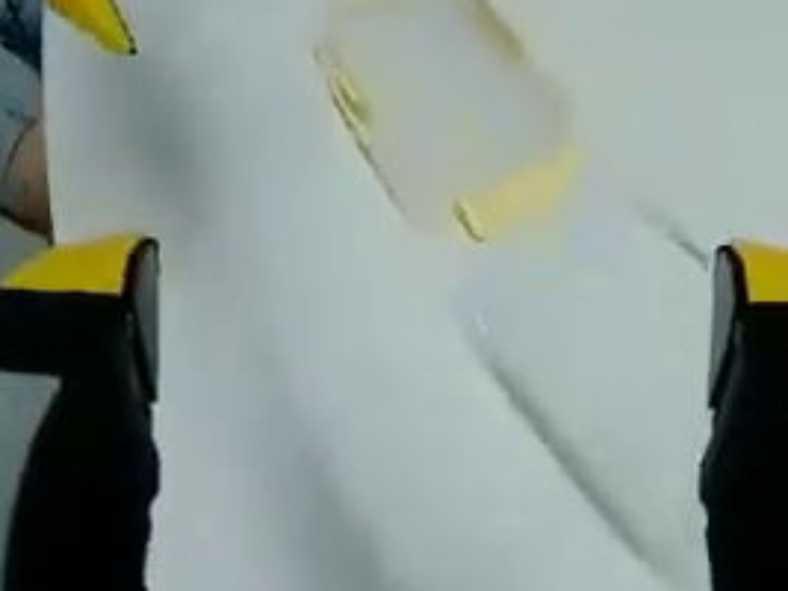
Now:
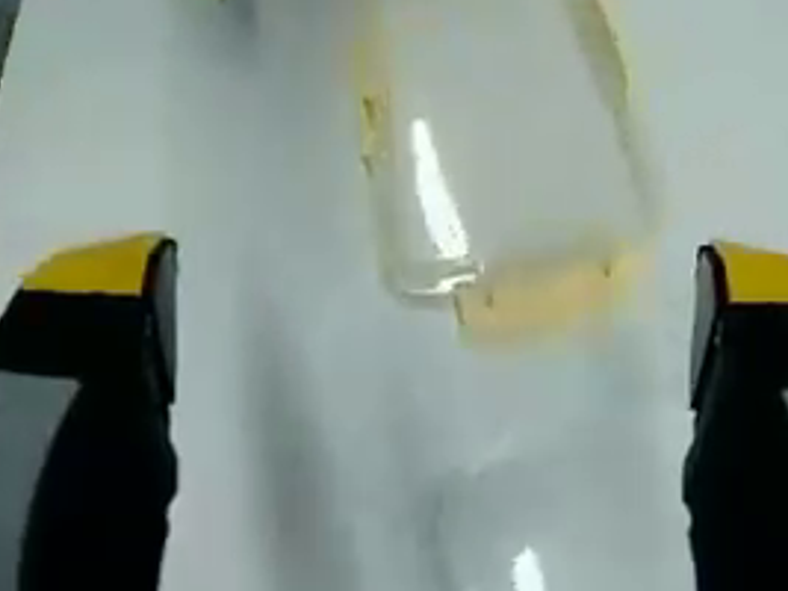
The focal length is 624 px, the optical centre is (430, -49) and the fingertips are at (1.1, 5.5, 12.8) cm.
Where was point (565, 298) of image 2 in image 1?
[521, 196]
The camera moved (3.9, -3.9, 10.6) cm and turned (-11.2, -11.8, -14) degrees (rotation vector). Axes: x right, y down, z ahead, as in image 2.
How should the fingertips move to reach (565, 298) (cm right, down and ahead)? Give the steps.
Same point in image 1: (521, 196)
Lens distortion: too large to triangulate
Depth ≈ 19.1 cm
Right of the camera ≈ 4.8 cm
Down from the camera ≈ 12.2 cm
Offset = (right, down, depth) - fingertips = (4.8, 12.2, 19.1) - (1.1, 5.5, 12.8) = (3.7, 6.7, 6.3) cm
Between the fingers? no
